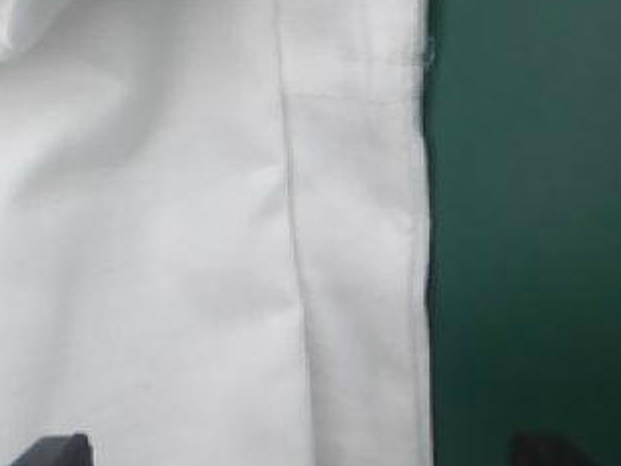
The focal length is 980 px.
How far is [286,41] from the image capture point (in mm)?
183

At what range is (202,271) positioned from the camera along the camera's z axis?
0.189m

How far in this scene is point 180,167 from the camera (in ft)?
0.632

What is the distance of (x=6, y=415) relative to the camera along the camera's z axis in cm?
20.2

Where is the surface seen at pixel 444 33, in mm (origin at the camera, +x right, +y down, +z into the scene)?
(23, -35, 173)

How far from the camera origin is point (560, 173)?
0.165 m

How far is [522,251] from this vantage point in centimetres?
16.8

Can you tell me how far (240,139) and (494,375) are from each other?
6.4 centimetres

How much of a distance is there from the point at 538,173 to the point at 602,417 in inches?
1.63

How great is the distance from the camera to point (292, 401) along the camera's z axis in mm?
182

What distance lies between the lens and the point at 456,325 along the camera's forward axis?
17.3 centimetres

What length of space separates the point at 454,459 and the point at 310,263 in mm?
43

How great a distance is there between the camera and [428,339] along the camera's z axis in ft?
0.570

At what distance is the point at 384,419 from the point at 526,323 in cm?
3.1

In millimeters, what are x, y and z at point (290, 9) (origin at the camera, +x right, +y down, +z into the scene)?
(-4, -41, 182)

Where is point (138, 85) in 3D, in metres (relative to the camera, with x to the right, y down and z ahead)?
(-0.034, -0.029, 0.193)

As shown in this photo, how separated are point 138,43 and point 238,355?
0.209 ft

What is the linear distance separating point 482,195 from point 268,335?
0.155 feet
